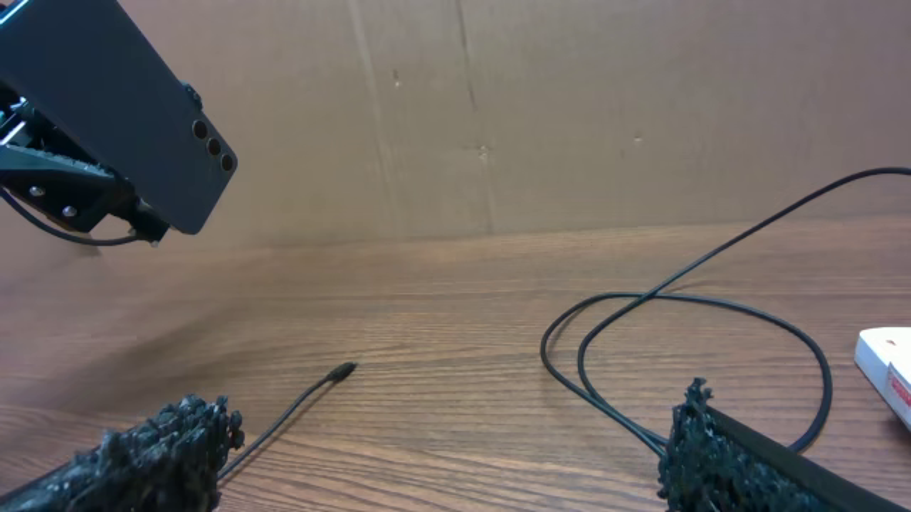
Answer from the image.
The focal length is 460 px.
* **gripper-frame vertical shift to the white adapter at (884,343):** down: 11cm
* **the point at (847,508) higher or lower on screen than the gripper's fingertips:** lower
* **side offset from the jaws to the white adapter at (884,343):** right: 29cm
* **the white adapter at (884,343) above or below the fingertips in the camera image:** above
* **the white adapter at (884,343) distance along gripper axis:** 19cm
